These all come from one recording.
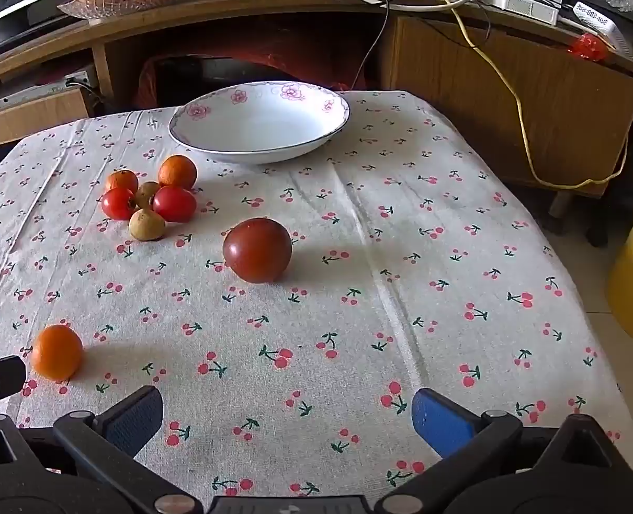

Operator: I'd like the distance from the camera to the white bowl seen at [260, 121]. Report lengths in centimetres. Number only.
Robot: 41.6
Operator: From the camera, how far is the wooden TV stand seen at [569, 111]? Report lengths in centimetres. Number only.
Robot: 48.2
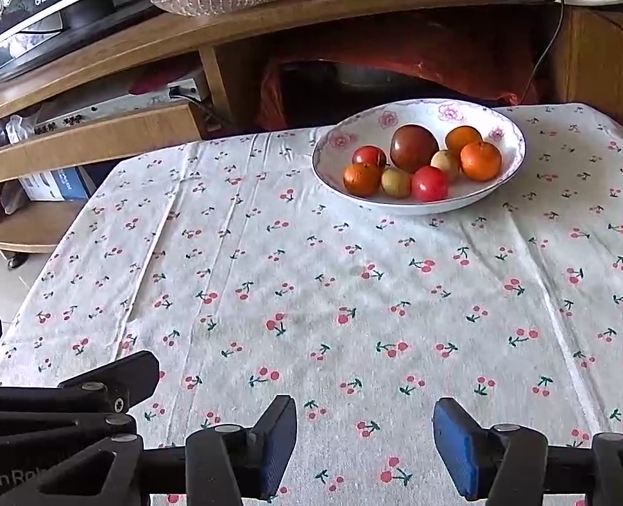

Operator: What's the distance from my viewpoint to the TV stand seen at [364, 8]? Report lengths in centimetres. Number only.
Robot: 44.2
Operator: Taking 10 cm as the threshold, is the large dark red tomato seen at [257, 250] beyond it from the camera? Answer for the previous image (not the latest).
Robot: Yes
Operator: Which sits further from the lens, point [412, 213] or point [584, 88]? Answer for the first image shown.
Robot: point [584, 88]
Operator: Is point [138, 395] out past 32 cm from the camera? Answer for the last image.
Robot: No
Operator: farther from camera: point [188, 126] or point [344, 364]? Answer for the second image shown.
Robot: point [188, 126]
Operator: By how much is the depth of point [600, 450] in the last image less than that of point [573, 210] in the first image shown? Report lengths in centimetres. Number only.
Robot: 67.2
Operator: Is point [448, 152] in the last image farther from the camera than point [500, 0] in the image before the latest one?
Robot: No
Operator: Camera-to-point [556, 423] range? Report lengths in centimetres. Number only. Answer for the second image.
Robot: 21.4
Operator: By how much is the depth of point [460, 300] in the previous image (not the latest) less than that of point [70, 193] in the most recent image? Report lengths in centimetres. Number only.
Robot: 59.3
